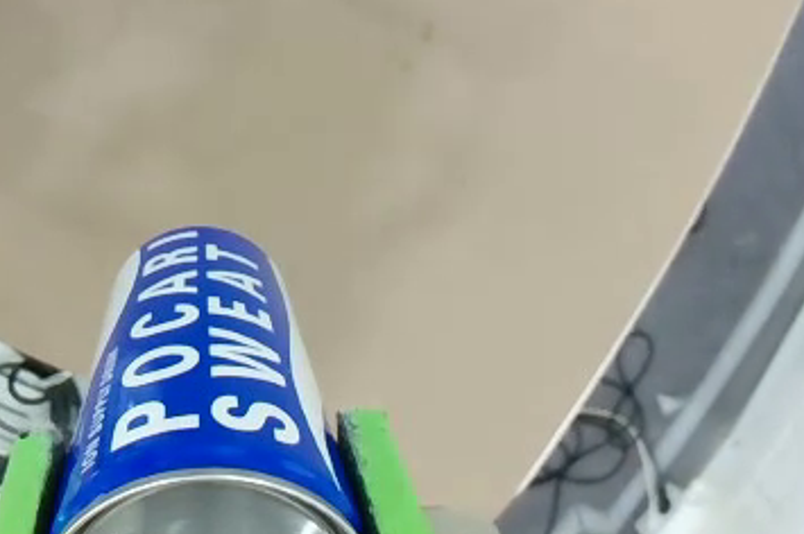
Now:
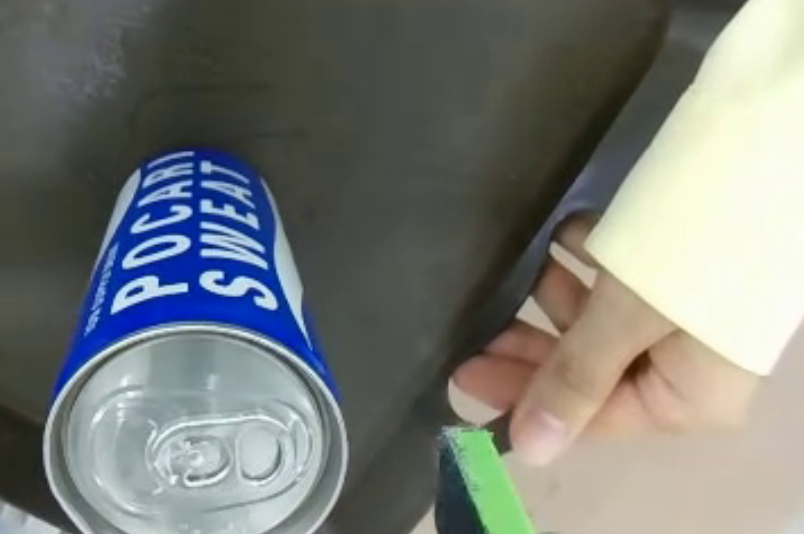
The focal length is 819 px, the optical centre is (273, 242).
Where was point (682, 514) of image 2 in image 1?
[601, 89]
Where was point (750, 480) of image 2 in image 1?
[676, 56]
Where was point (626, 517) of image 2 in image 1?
[530, 83]
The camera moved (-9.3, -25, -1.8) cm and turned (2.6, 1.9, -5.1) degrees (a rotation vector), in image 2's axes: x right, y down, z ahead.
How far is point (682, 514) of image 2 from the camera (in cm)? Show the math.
In image 1: (601, 89)
Lens distortion: too large to triangulate
Depth by eye ≈ 51.2 cm
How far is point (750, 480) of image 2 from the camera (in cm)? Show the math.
In image 1: (676, 56)
Lens distortion: too large to triangulate
Depth by eye ≈ 51.2 cm
